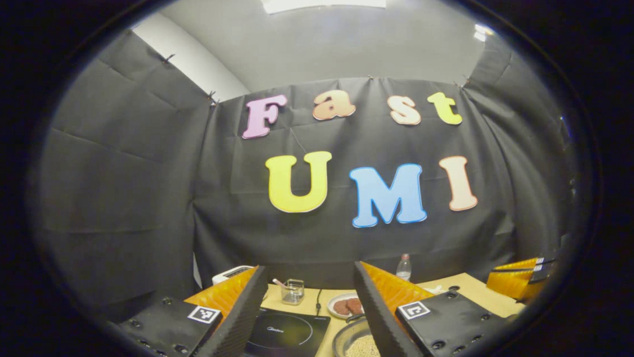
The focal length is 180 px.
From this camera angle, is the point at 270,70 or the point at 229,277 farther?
the point at 270,70

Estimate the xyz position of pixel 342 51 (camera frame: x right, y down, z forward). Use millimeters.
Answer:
(427, -2116, 2013)

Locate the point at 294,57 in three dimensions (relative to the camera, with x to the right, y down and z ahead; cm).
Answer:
(-30.1, -214.7, 221.5)

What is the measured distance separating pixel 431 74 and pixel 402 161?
7.722 ft

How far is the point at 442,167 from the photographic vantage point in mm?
796

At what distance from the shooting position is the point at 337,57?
2.122 metres

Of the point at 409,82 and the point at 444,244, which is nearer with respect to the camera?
the point at 444,244

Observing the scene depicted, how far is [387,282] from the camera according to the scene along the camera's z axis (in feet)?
0.334

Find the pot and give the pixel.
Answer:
(362, 351)

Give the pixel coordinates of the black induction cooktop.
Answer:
[283,343]

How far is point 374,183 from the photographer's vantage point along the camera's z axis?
2.777 ft

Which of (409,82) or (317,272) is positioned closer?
(317,272)

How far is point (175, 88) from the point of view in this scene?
33.62 inches

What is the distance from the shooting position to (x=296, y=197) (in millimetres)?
893

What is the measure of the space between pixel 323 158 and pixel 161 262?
107.4 centimetres

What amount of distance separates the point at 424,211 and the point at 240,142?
116.1 cm

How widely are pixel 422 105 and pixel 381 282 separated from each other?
120.9cm

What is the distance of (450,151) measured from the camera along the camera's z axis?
0.812 metres

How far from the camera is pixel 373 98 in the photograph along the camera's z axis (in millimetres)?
1005
